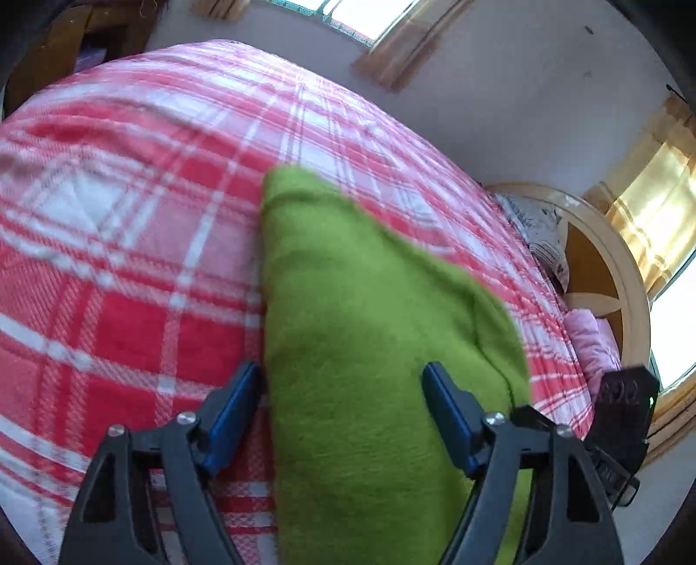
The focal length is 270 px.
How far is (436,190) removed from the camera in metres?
0.465

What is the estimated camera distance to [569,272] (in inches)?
37.31

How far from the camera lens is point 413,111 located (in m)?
1.521

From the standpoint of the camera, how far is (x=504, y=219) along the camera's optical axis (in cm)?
99.6

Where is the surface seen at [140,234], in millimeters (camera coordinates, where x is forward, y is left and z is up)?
(95, 92, 29)

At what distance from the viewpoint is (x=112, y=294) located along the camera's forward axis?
0.248 ft

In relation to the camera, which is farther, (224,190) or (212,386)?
(224,190)

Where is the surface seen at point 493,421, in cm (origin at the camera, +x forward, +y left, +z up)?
(7.1, -5.1, -4.2)

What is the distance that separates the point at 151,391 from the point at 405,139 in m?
0.815

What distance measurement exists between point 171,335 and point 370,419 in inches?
3.12

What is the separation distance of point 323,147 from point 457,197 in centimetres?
41.6

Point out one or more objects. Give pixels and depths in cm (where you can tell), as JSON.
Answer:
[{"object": "small green knitted garment", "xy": [370, 330], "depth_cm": 10.6}, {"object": "round wooden headboard", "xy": [609, 260]}]

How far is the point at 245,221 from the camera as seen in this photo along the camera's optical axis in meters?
0.140

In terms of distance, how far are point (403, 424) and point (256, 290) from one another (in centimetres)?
8.7

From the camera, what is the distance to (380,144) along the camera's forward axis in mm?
436

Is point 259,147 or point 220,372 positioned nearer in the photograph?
point 220,372

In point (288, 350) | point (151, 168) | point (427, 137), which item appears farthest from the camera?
point (427, 137)

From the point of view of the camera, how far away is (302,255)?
0.388 feet
